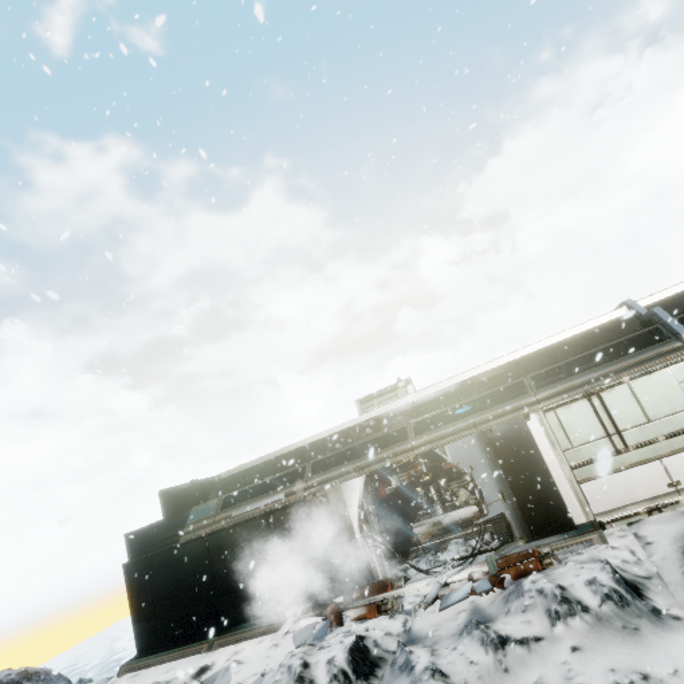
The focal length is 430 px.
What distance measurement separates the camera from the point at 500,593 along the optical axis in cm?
898

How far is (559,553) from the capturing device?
953 centimetres

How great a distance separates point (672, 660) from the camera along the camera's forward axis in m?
6.05

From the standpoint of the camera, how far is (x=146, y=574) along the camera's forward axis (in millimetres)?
14760

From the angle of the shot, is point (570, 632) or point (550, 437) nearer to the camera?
point (570, 632)

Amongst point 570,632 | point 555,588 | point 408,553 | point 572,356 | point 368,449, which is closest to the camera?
point 570,632

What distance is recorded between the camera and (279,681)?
848 centimetres

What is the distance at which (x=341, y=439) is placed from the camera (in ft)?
50.1

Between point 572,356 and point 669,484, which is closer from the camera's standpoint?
point 669,484

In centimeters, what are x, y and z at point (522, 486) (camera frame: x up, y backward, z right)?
(-359, -1078, 450)

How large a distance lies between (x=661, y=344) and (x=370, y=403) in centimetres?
1078

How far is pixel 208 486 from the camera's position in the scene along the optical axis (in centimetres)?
1758

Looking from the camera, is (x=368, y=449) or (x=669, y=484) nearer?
(x=669, y=484)

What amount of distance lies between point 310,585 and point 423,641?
4849mm

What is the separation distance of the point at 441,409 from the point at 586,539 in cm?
466

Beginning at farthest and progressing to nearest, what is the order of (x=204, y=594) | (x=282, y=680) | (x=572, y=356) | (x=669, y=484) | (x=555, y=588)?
(x=204, y=594), (x=572, y=356), (x=669, y=484), (x=282, y=680), (x=555, y=588)

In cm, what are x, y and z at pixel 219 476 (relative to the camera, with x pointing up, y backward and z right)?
(-542, -1784, -492)

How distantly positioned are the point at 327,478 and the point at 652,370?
902 cm

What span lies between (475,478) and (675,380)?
16.7 feet

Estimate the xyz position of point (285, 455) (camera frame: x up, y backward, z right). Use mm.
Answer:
(-4229, -16402, -2106)

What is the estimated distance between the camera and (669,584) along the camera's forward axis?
7.50m

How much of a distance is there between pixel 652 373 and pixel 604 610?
17.9 ft

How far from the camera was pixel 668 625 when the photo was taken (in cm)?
664
